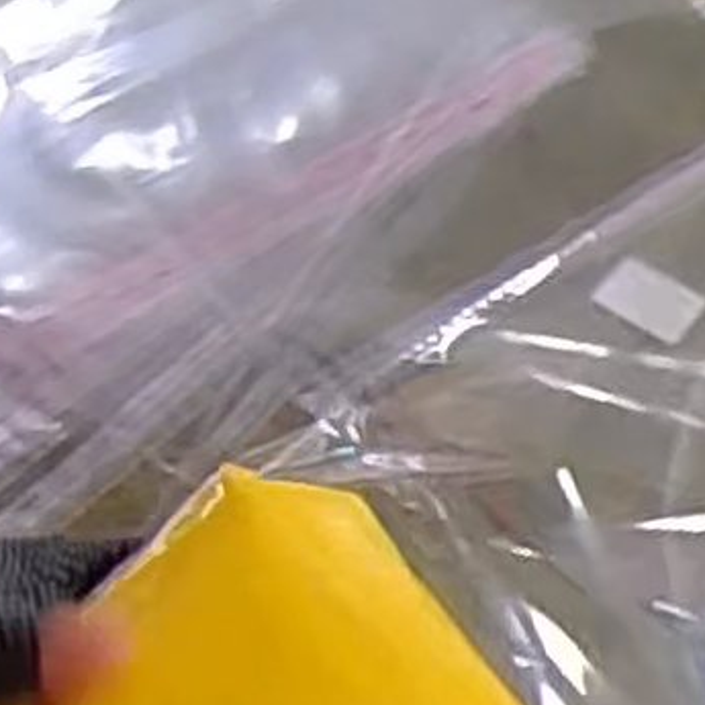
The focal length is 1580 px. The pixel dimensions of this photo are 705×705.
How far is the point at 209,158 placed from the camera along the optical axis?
699 millimetres

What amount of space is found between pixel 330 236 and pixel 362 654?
11.80 inches

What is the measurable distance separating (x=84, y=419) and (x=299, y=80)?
20.7 cm

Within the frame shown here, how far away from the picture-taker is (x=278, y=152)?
27.58 inches

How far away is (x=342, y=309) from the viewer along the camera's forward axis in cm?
64.5

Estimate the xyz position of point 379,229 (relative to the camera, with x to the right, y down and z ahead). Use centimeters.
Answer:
(1.1, -5.2, 66.7)

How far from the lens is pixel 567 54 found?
29.78 inches

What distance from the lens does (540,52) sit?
2.468 ft

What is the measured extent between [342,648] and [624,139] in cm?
38.8

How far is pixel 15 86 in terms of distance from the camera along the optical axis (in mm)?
730

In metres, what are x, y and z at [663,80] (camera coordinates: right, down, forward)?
(0.146, -0.128, 0.749)

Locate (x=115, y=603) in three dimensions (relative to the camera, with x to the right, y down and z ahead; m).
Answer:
(-0.062, 0.066, 0.413)

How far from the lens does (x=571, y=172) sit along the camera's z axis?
69.8 centimetres

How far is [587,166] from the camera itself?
2.301 ft

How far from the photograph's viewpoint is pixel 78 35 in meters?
0.749
